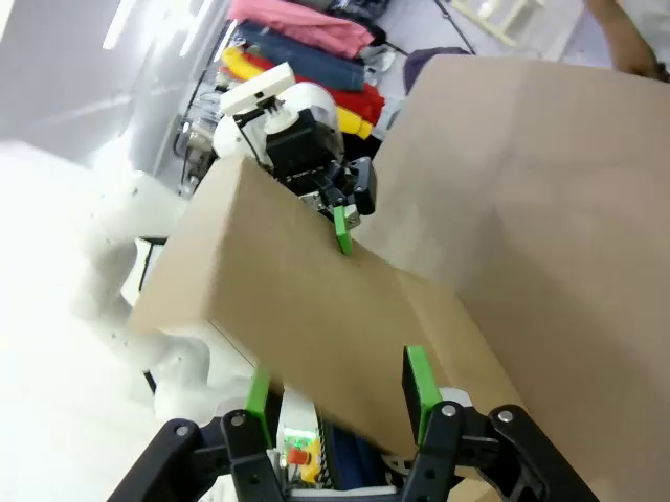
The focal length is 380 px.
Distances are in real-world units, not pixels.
point (549, 72) → point (560, 300) length: 27 cm
camera-to-point (560, 300) distance: 27 cm
straight-line distance point (354, 64) to point (125, 48): 239 cm
line length point (88, 134) to point (321, 178): 340 cm
which farther point (125, 48) vs point (354, 64): point (125, 48)
